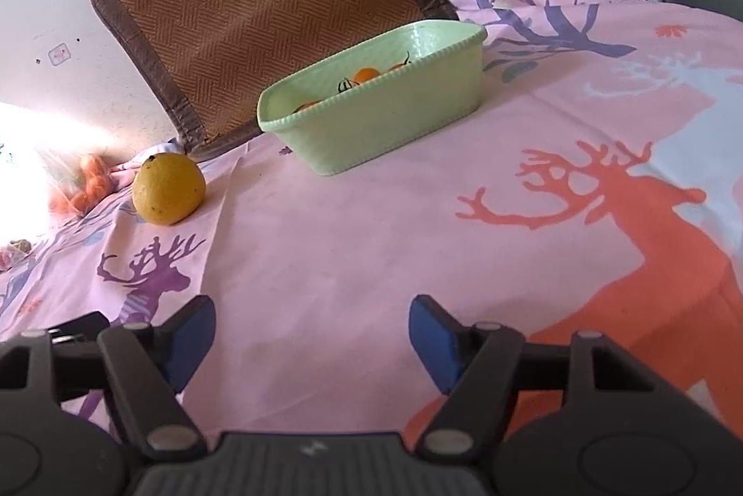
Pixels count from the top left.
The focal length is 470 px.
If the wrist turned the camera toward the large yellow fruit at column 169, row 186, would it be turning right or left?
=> Left
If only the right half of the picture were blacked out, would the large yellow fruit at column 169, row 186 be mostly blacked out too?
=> No
